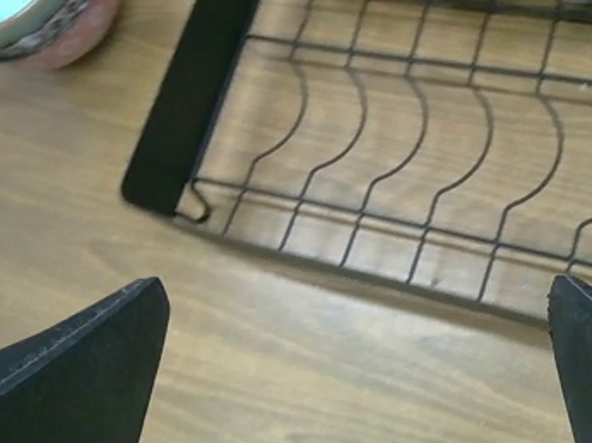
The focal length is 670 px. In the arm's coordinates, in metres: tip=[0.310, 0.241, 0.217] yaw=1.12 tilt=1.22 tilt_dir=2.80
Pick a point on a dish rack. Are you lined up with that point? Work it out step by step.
Dish rack: at (469, 144)
Spot straight below the gripper: (477, 374)
Gap right in the image ≈ 0.002 m
Gap up in the image ≈ 0.121 m
Image right, in the arm's axes = (cos(yaw), sin(yaw)) = (cos(1.12), sin(1.12)) = (0.436, 0.900)
Image up, in the arm's axes = (-sin(yaw), cos(yaw)) = (-0.900, 0.436)
Move = gap right × image right + gap up × image up = 0.002 × (0.436, 0.900) + 0.121 × (-0.900, 0.436) = (-0.108, 0.055) m
New position = tip + move = (0.310, 0.241) + (-0.108, 0.055) = (0.202, 0.296) m
Length of the move = √((-0.108)² + 0.055²) = 0.121 m
Lined up (within 0.02 m)? 0.121 ≥ 0.02, so no
